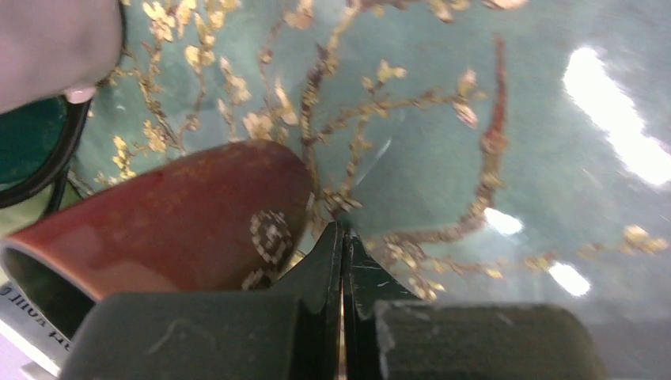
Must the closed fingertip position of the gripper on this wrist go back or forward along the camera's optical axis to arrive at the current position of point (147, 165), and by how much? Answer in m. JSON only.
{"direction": "forward", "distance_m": 0.049}

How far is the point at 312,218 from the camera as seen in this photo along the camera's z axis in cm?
15.9

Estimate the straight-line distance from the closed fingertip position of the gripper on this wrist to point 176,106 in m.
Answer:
0.097

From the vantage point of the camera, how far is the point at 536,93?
0.305 ft

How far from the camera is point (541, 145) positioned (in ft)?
0.326

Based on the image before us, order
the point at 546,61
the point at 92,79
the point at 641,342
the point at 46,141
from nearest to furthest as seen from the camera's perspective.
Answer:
the point at 546,61, the point at 641,342, the point at 92,79, the point at 46,141

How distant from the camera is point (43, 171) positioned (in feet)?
0.491

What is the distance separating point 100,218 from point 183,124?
0.301ft

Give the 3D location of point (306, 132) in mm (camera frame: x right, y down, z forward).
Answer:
(-13, -22, 134)

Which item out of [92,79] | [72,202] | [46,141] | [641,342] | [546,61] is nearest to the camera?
[546,61]

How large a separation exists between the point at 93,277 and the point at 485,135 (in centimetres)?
10.8

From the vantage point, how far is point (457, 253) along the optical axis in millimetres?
134

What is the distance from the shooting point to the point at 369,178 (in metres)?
0.132

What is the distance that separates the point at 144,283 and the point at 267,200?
0.047 meters

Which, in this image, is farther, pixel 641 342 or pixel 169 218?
pixel 641 342

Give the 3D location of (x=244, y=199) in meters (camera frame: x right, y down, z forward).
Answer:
(-0.031, 0.003, 0.108)

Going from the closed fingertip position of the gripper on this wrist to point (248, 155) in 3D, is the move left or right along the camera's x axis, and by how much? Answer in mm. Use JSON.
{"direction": "left", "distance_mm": 34}

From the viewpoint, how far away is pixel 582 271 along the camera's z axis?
11.5 centimetres

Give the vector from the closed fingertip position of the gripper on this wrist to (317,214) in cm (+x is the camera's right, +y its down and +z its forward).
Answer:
(-1.1, -0.8, 0.7)

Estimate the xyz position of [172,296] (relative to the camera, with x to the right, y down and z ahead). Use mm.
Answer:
(-17, 11, 34)

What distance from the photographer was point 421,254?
143 millimetres

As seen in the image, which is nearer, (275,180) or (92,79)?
(275,180)

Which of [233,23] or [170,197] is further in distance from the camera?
[233,23]

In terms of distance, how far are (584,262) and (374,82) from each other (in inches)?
3.62

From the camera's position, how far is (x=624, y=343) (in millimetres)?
123

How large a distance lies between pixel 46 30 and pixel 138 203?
0.270 ft
